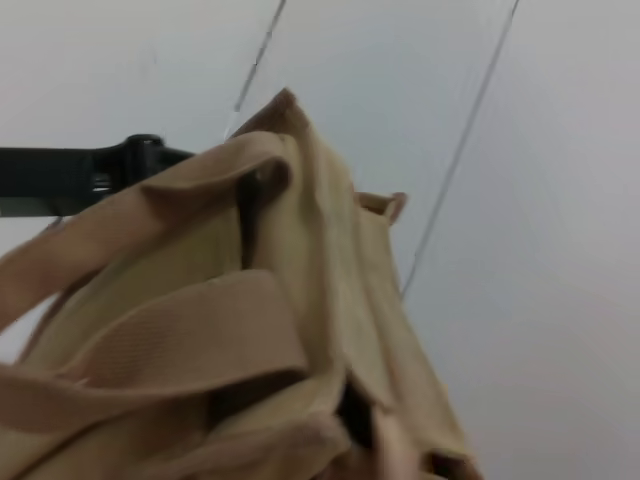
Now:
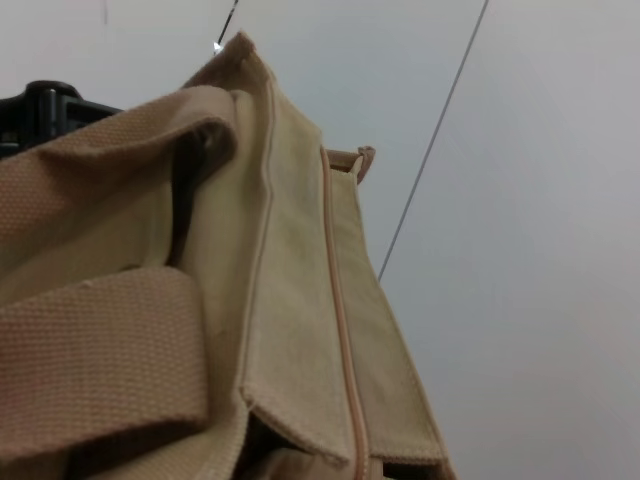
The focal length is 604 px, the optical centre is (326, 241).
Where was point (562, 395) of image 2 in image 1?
[571, 414]
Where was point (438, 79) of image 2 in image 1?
[449, 122]
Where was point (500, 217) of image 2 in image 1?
[509, 249]
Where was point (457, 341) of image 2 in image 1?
[472, 364]
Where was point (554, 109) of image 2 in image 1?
[557, 150]
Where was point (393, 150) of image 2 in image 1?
[408, 187]
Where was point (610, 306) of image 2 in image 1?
[613, 331]
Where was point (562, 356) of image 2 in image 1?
[570, 377]
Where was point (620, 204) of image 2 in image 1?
[620, 237]
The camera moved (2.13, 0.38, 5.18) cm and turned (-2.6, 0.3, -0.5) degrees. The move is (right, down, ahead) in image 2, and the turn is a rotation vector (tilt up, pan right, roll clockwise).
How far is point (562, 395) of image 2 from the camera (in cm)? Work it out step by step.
In image 1: (571, 414)
Lens distortion: small
Without the rotation = (571, 414) rotated by (2.6, -0.3, 0.5) degrees = (563, 386)
Parallax in y = 386 - 395 = -9 px, too small to triangulate
Estimated depth ≈ 53.9 cm
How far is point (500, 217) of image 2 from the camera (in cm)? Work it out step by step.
In image 1: (509, 249)
Lens distortion: small
Without the rotation = (509, 249) rotated by (2.6, -0.3, 0.5) degrees = (506, 223)
Parallax in x = 506 - 500 = 6 px, too small to triangulate
Estimated depth ≈ 60.4 cm
